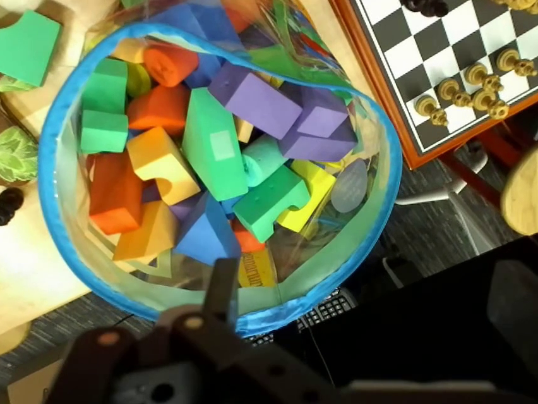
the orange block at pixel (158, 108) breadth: 0.050 metres
